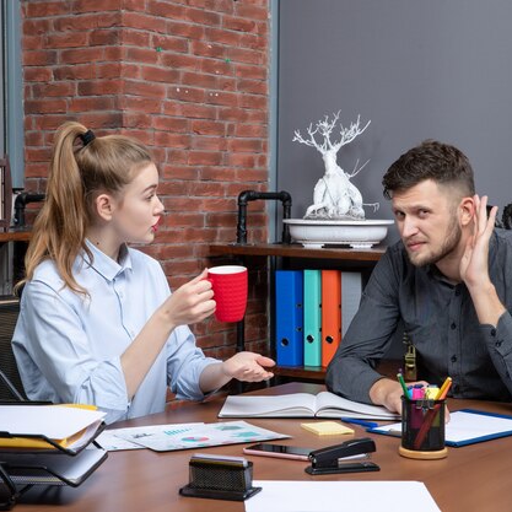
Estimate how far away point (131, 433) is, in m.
1.873
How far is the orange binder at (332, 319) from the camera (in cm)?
373.4
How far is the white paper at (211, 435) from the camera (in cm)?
187.0
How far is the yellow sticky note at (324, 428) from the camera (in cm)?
195.9
